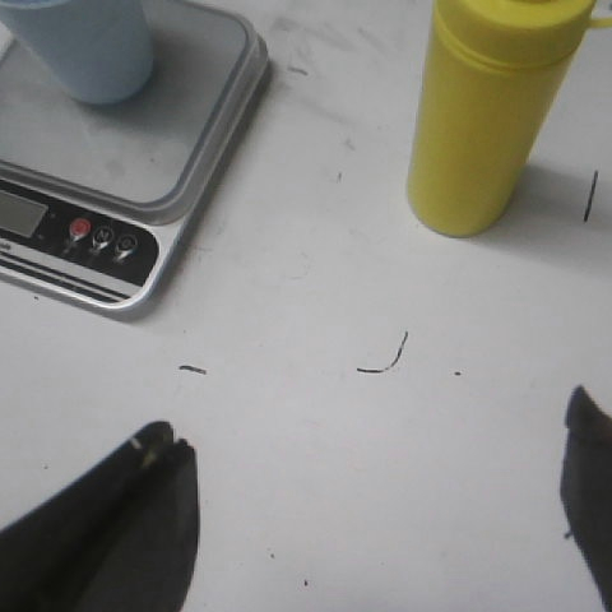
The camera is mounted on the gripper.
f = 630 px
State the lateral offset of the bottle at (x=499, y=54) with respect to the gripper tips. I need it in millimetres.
My estimate is 48 millimetres right.
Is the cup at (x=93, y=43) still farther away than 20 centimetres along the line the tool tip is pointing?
Yes
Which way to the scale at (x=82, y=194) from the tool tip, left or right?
The answer is left.
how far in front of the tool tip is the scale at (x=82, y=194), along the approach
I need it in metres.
0.249 metres ahead.
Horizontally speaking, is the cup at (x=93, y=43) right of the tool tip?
No
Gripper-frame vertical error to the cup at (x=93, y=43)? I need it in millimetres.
It's 75 millimetres up in the gripper's frame.
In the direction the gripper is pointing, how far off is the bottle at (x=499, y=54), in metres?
Close to 0.161 metres.
